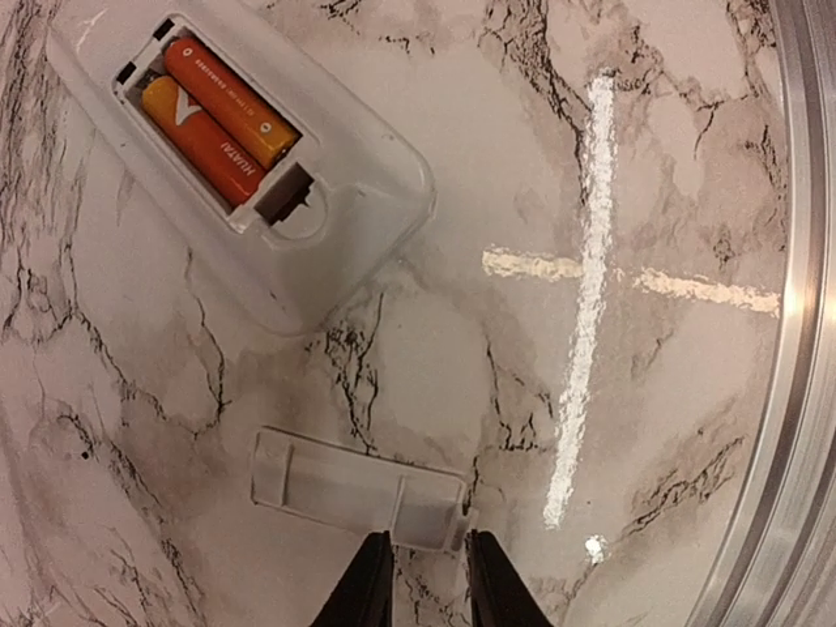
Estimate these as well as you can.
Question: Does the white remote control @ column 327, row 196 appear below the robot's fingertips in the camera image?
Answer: no

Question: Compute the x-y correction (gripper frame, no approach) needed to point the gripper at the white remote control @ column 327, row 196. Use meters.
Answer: left by 0.019; up by 0.076

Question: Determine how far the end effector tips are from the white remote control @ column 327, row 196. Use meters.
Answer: 0.080

